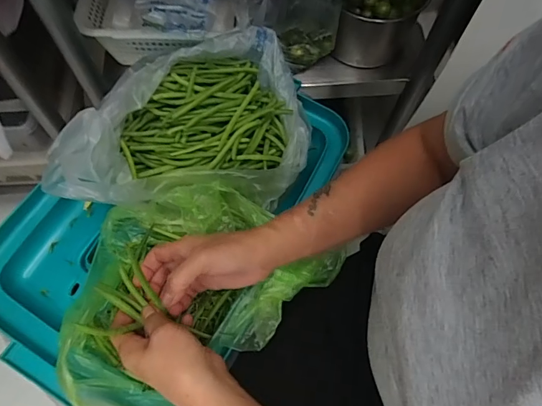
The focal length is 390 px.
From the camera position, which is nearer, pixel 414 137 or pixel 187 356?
pixel 187 356

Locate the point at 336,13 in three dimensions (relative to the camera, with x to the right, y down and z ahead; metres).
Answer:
(0.100, -0.289, 0.596)

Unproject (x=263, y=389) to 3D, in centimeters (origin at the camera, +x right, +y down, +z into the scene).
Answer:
(-0.8, 20.3, 42.5)

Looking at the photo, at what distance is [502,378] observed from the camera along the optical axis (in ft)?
0.641

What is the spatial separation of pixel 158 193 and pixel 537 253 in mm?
384

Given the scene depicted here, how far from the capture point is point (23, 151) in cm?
86.7

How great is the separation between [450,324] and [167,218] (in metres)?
0.356

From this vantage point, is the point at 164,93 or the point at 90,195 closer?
the point at 90,195

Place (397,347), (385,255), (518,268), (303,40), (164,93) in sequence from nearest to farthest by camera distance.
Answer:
(518,268) → (397,347) → (385,255) → (164,93) → (303,40)

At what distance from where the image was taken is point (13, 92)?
0.647 m

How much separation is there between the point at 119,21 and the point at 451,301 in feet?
2.165

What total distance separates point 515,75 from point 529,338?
152 mm

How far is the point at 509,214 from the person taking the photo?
8.25 inches

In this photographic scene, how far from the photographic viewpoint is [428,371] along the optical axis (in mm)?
228

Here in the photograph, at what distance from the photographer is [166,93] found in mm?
496

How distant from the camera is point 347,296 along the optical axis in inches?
19.62

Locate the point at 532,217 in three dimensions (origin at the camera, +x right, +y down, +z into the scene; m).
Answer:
(0.135, 0.008, 0.202)

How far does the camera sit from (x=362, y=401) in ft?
1.387

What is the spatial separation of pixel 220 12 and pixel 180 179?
0.338 metres

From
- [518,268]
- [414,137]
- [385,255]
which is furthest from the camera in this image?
[414,137]

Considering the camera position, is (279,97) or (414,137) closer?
(414,137)

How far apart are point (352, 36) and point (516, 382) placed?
627 millimetres

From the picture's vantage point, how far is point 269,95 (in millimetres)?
535
